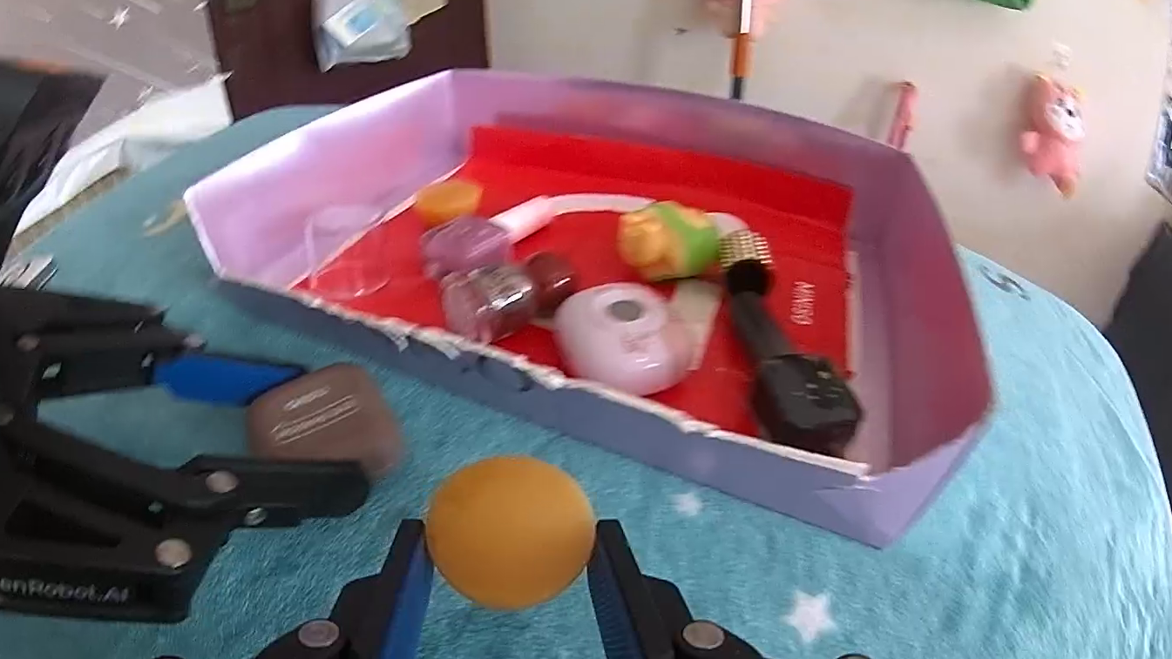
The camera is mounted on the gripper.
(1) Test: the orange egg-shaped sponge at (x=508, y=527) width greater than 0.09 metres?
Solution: No
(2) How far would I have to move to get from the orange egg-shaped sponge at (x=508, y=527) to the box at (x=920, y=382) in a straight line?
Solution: About 0.156 metres
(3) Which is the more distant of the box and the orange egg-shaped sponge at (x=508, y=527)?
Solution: The box
